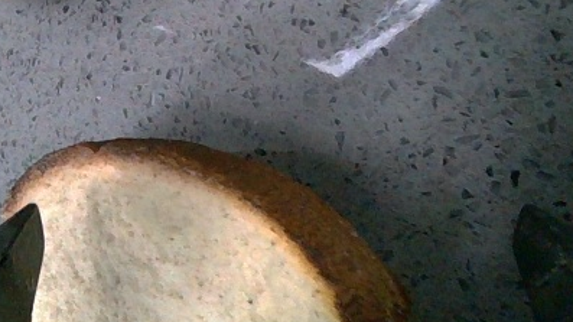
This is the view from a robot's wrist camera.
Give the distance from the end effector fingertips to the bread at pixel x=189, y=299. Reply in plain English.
The separation between the fingertips and the bread at pixel x=189, y=299 measures 1.9 cm.

